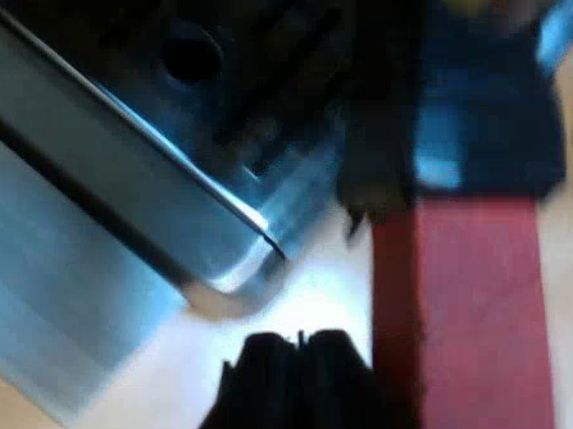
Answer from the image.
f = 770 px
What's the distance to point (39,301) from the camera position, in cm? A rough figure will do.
23 centimeters.
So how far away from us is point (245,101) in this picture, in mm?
250 millimeters.
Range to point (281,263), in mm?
245 millimeters.
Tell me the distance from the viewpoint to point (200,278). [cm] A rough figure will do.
24 centimeters.
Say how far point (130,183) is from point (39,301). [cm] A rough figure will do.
4 centimeters.
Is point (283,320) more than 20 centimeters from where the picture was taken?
Yes.
